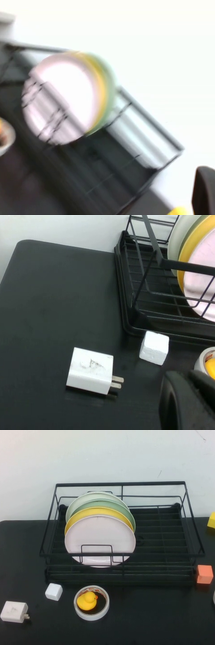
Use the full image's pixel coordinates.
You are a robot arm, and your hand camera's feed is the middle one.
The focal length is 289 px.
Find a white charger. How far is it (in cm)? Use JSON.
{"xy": [91, 371], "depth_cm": 35.2}
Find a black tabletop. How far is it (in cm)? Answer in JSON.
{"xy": [44, 314], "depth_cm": 47.2}
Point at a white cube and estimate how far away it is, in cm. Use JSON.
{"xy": [153, 348], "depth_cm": 41.0}
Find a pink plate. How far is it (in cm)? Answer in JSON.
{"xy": [207, 257], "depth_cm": 46.2}
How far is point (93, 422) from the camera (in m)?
0.328
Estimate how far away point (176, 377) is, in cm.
10.3
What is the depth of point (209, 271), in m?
0.375
